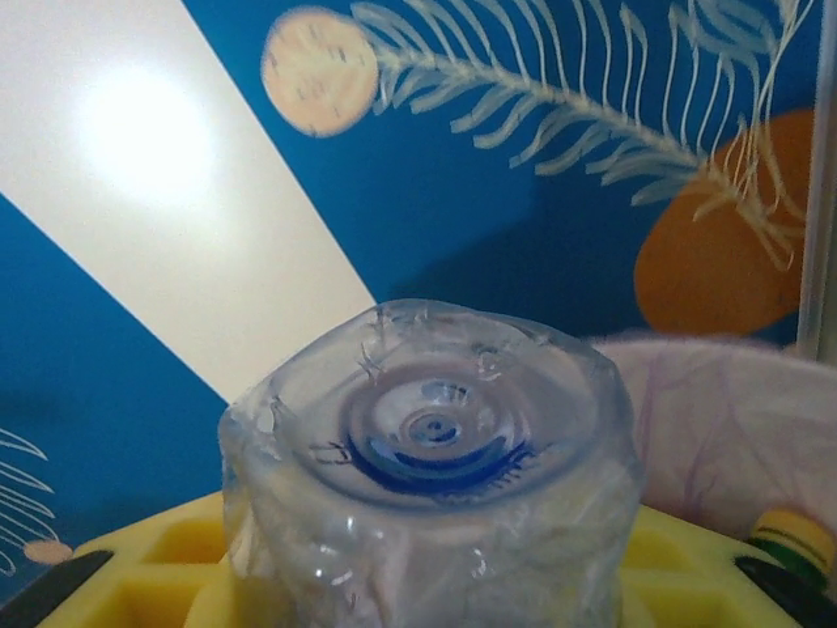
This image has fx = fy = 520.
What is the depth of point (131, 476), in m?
0.37
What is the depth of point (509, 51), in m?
0.23
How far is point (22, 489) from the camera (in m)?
0.36
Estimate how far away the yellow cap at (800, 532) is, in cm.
24.6
